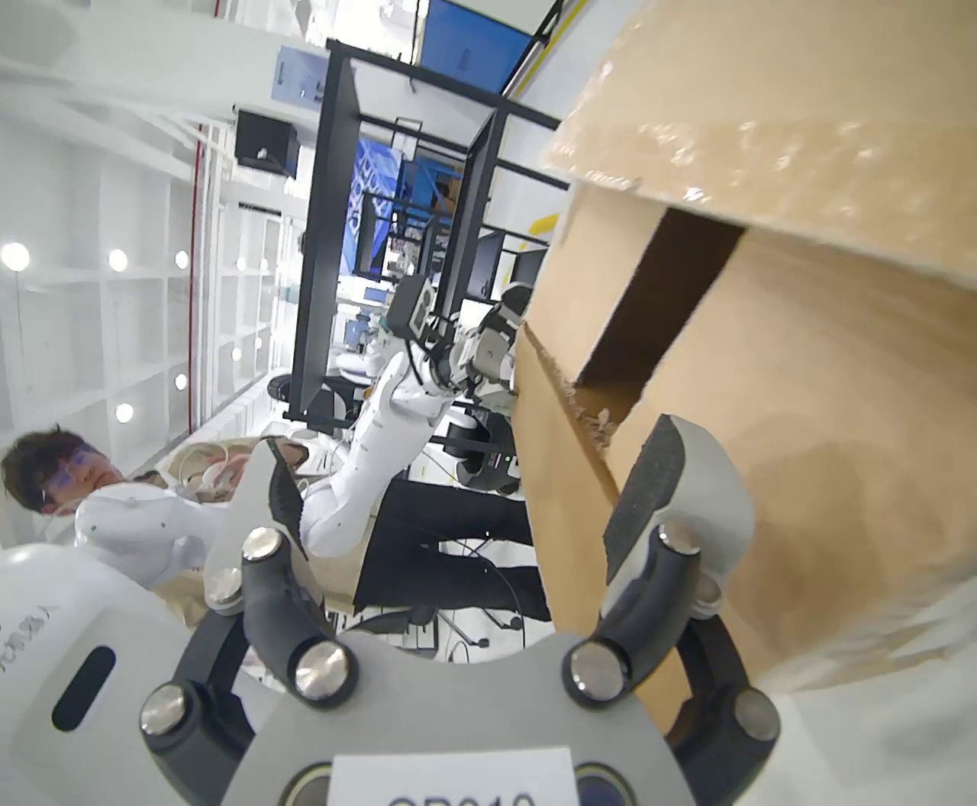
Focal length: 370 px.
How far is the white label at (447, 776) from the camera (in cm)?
5.6
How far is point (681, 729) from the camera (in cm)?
6.8
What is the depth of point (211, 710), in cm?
6.5
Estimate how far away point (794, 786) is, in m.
0.204
